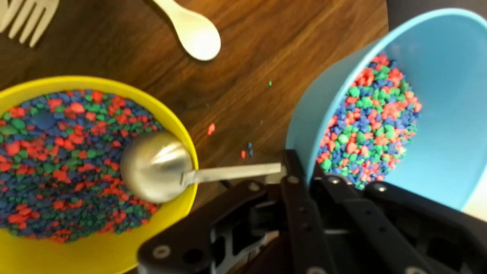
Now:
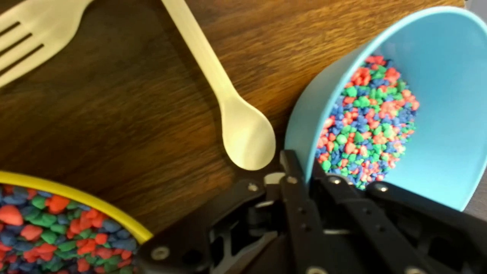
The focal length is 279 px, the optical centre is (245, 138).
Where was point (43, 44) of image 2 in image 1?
[45, 7]
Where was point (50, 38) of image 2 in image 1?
[50, 0]
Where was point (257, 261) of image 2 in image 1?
on the gripper
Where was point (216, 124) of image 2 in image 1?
[174, 33]
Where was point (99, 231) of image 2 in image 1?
[126, 108]
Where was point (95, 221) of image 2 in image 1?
[122, 103]
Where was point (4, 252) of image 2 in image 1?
[82, 131]
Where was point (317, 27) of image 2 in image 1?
out of view
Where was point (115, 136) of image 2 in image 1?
[112, 59]
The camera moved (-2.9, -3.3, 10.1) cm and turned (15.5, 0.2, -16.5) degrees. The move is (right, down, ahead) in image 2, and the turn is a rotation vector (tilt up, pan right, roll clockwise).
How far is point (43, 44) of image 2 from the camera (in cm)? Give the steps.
In image 1: (45, 7)
Lens distortion: small
Without the rotation = (45, 7) rotated by (-15.5, -0.2, 16.5) degrees = (95, 45)
Shift in x = 95 − 43 = 52 px
Pixels from centre = 95 − 245 = -150 px
Depth = (focal length × move right − pixels from centre × move ahead) ÷ shift = (279 × (-2.9) − (-150) × 10.1) ÷ 52 = (-809.1 − (-1515)) ÷ 52 = 705.9 ÷ 52 = 13.6 cm
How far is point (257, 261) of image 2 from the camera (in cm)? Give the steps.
In image 1: it moves with the camera, so can't triangulate
Depth by eye ≈ 8.3 cm
